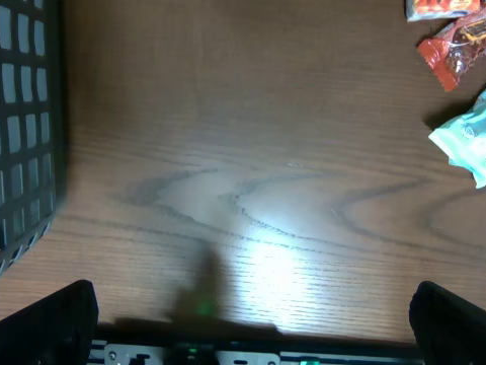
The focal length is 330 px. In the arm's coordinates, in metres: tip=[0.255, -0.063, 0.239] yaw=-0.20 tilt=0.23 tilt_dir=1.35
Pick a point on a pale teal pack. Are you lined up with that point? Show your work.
Pale teal pack: pixel (483, 137)
Going straight down, the gripper lands at: (250, 160)
Error right in the picture: about 0.207 m
Error up in the picture: about 0.031 m
Picture right, in the arm's axes = (cos(yaw), sin(yaw)) = (cos(-0.20), sin(-0.20)) = (0.980, -0.199)
Picture up, in the arm's axes = (-sin(yaw), cos(yaw)) = (0.199, 0.980)
Move = error right * picture right + error up * picture up = 0.207 * (0.980, -0.199) + 0.031 * (0.199, 0.980) = (0.209, -0.011) m
New position = tip + move = (0.255, -0.063) + (0.209, -0.011) = (0.464, -0.074) m
Length of the move = sqrt(0.209^2 + (-0.011)^2) = 0.209 m
Lined up (within 0.02 m)? 0.209 >= 0.02, so no
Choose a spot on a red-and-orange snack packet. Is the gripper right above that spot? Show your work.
Red-and-orange snack packet: pixel (451, 51)
Going straight down, the gripper lands at: (250, 160)
Error right in the picture: about 0.181 m
Error up in the picture: about 0.106 m
Picture right, in the arm's axes = (cos(yaw), sin(yaw)) = (cos(-0.20), sin(-0.20)) = (0.980, -0.199)
Picture up, in the arm's axes = (-sin(yaw), cos(yaw)) = (0.199, 0.980)
Move = error right * picture right + error up * picture up = 0.181 * (0.980, -0.199) + 0.106 * (0.199, 0.980) = (0.198, 0.068) m
New position = tip + move = (0.255, -0.063) + (0.198, 0.068) = (0.453, 0.005) m
Length of the move = sqrt(0.198^2 + 0.068^2) = 0.209 m
Lined up (within 0.02 m)? 0.209 >= 0.02, so no
